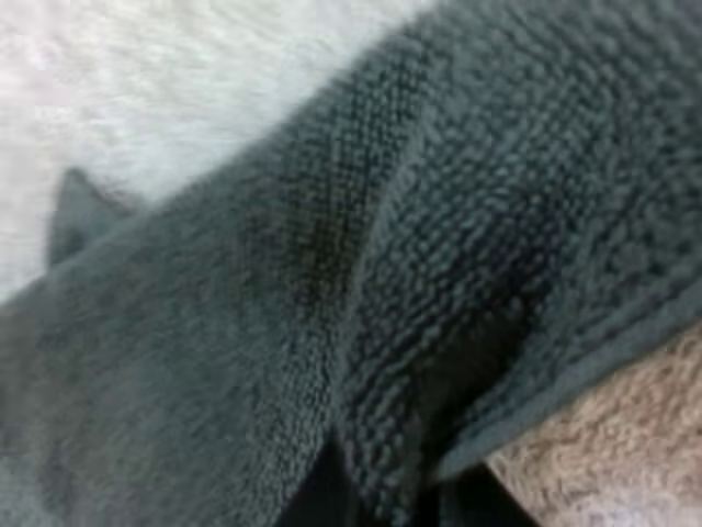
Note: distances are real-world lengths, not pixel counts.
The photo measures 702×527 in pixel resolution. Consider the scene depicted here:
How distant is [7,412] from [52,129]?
0.296ft

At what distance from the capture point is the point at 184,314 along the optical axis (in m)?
0.16

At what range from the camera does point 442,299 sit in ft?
0.32

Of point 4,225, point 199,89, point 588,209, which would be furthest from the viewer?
point 4,225

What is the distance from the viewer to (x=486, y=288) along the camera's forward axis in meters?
0.10

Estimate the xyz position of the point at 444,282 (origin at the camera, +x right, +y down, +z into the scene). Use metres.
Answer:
(0.013, 0.001, 0.098)

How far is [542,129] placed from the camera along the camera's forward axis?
98 mm

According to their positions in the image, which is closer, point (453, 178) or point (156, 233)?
point (453, 178)

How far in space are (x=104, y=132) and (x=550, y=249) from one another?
118 mm

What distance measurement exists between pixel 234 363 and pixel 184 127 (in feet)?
0.18

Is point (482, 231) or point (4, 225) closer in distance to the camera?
point (482, 231)

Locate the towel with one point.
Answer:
(275,275)

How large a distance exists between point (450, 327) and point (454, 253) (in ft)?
0.04

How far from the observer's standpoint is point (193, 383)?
16.3 centimetres

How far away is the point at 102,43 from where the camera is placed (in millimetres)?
153

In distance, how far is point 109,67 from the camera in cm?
15.5

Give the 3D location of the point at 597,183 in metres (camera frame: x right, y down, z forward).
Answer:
(0.034, -0.013, 0.097)

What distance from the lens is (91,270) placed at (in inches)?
6.77
